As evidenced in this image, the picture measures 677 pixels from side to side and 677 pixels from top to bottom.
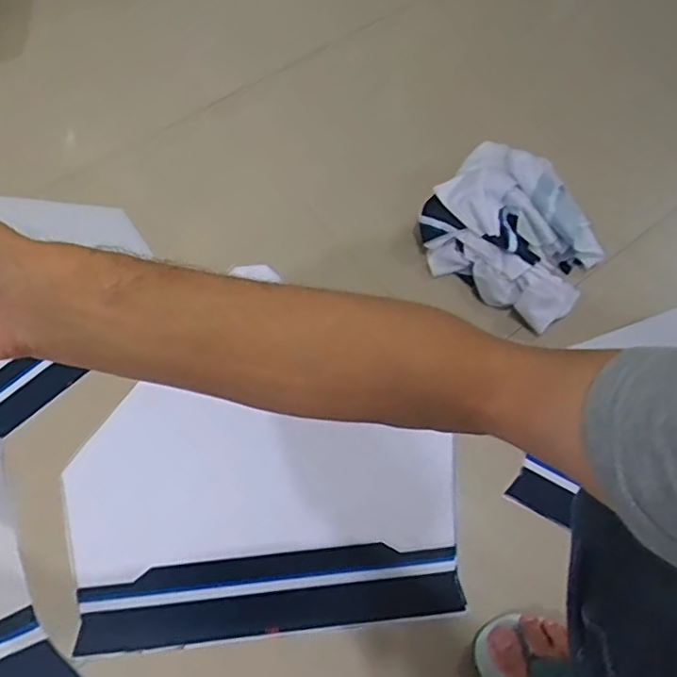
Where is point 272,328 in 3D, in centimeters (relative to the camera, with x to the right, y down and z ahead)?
(-3.4, -0.5, 32.2)

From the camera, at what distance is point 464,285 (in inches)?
34.74

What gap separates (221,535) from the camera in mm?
710

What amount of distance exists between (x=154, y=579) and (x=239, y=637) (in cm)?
11.4

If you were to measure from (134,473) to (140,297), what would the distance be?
1.520 feet

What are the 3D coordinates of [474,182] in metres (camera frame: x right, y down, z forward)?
(0.196, -0.224, 0.896)

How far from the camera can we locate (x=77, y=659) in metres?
0.651

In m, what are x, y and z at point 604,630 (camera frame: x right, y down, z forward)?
(0.140, 0.153, 0.327)

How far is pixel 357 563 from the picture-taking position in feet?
2.325

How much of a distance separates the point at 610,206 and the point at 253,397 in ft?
3.336

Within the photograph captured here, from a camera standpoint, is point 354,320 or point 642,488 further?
point 354,320

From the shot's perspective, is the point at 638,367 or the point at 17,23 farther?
the point at 17,23

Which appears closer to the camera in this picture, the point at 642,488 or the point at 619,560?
the point at 642,488

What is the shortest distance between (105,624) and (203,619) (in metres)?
0.103

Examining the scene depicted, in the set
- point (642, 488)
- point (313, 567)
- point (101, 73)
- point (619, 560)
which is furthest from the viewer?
point (101, 73)

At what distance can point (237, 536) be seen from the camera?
2.340 ft

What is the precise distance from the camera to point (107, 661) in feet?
2.123

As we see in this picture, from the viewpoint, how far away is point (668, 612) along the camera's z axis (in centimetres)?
30.0

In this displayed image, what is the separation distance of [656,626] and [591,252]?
693 millimetres

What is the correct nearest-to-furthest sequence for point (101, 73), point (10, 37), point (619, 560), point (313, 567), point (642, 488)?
point (642, 488) < point (619, 560) < point (313, 567) < point (10, 37) < point (101, 73)

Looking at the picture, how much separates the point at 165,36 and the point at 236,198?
0.348 metres

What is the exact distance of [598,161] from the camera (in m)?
1.003

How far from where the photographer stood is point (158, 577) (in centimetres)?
69.7
